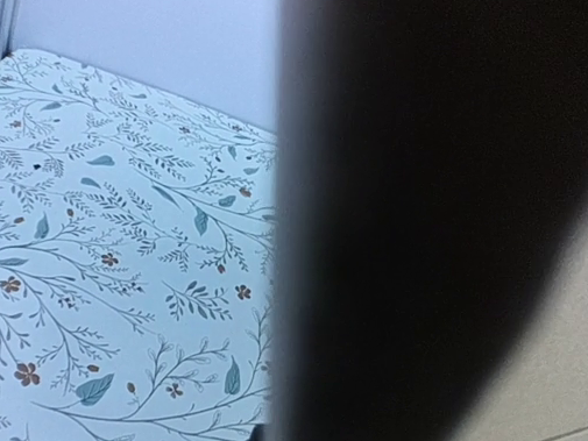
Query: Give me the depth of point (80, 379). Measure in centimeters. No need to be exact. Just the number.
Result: 24
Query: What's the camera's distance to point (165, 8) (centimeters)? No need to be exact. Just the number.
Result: 48
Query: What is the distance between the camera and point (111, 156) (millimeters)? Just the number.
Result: 407
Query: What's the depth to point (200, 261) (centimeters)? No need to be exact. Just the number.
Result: 37
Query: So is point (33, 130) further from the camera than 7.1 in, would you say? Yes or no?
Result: yes
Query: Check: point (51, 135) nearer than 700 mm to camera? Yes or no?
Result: yes
